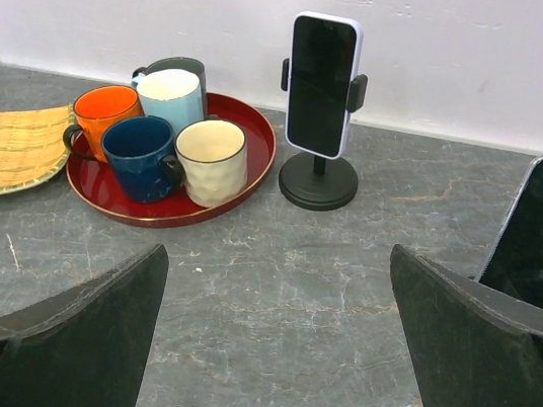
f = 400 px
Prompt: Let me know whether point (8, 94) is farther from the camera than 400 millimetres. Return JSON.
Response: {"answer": true}

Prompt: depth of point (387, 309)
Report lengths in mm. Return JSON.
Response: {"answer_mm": 430}

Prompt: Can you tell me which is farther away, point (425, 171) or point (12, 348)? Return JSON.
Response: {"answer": "point (425, 171)"}

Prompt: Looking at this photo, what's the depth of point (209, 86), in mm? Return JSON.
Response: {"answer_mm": 750}

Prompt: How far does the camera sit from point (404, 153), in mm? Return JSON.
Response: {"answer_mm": 617}

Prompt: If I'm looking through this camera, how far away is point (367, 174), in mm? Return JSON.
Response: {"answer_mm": 583}

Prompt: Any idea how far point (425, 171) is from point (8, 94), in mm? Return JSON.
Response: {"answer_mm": 753}

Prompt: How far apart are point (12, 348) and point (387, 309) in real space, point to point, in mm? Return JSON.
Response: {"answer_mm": 411}

